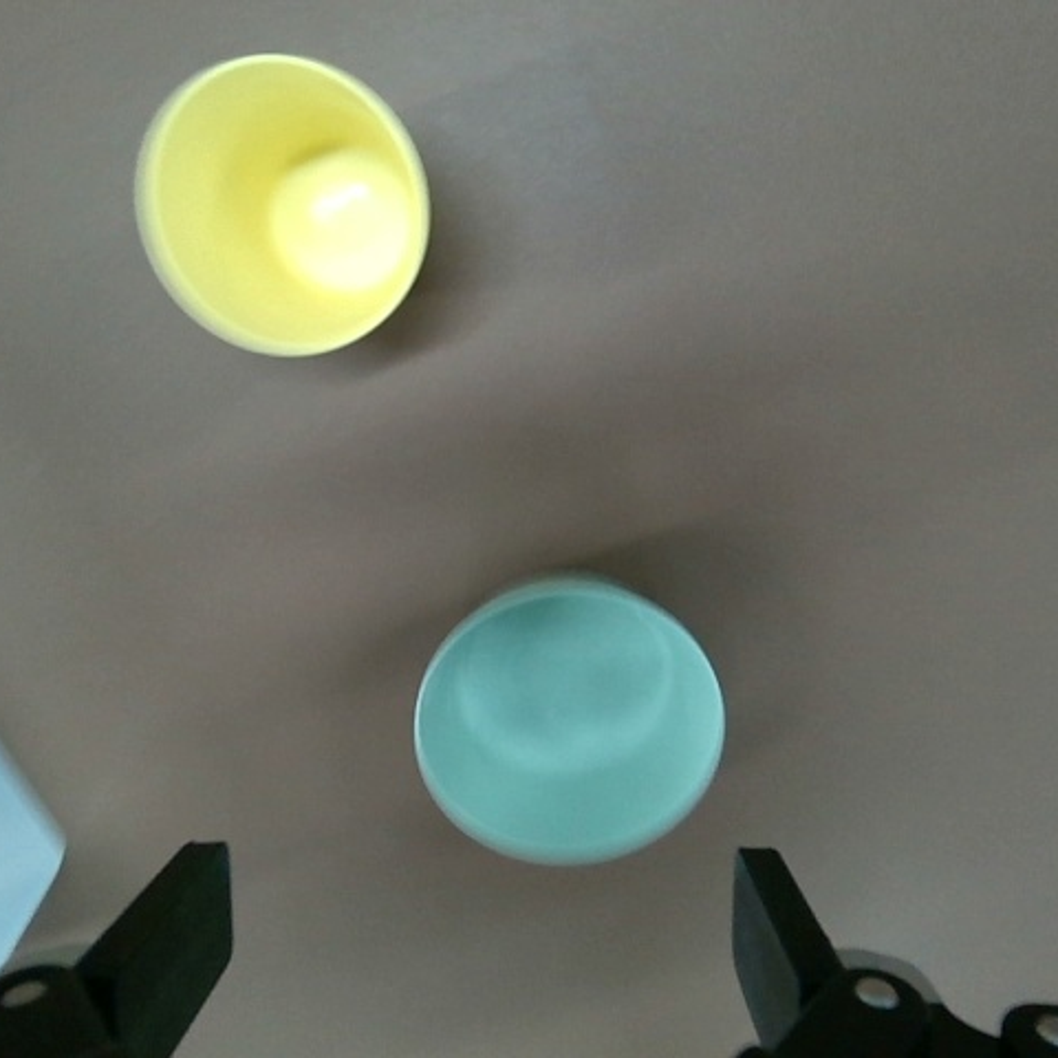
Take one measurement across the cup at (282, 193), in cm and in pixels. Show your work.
Physical size ≈ 8.2 cm
Opposite edges: (282, 56), (282, 353)
Size in pixels = 353 − 56 = 297 px
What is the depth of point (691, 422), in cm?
33.6
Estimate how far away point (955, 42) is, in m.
0.288
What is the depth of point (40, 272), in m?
0.307
